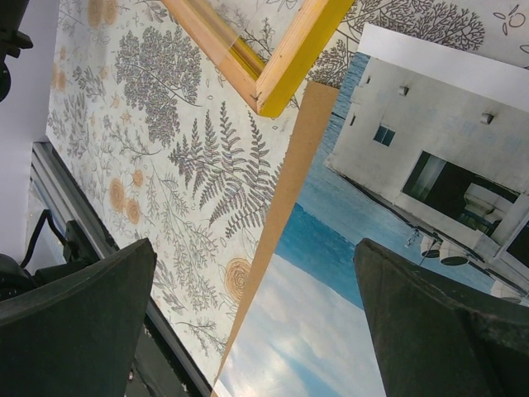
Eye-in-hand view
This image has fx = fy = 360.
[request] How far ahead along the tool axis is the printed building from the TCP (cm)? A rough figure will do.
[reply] 3 centimetres
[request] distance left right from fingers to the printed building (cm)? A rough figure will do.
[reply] right 10 centimetres
